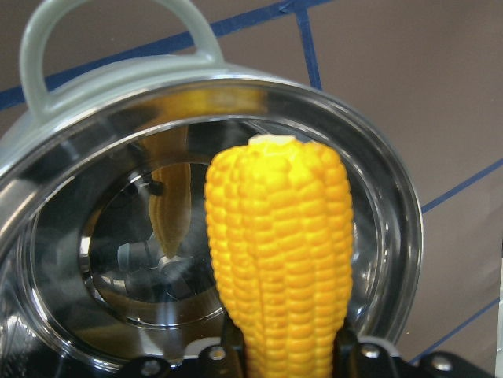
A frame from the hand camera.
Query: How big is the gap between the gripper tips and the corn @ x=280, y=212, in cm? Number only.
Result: 6.9
